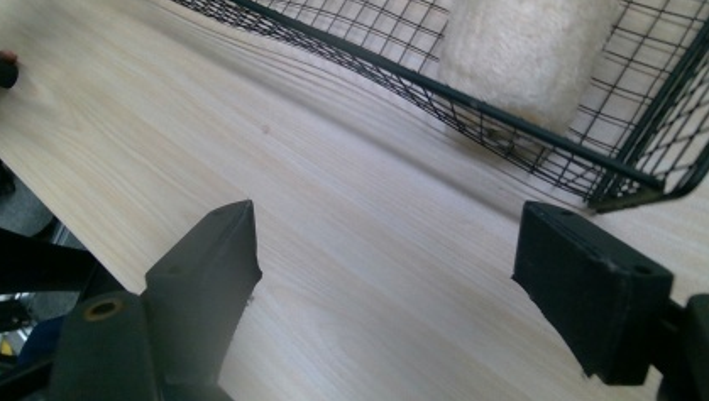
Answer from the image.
Relative to the camera, the surface at (335, 295) sits at a depth of 210 mm.
The range from the camera to the surface at (567, 242) is 79 mm.
For the surface at (34, 340) versus the surface at (274, 183), the deeper object is the surface at (34, 340).
From the camera's viewpoint, the closer of the surface at (523, 95) and the surface at (180, 70) is the surface at (523, 95).
Looking through the camera, the surface at (388, 120) is about 209 mm away.
A straight line from the surface at (335, 295) to the surface at (34, 340) would be 326 mm long.
In the real scene, the surface at (180, 70) and the surface at (567, 242) are separated by 278 mm, point to point.
Going straight from the surface at (523, 95) to the surface at (274, 183) covers 151 mm.
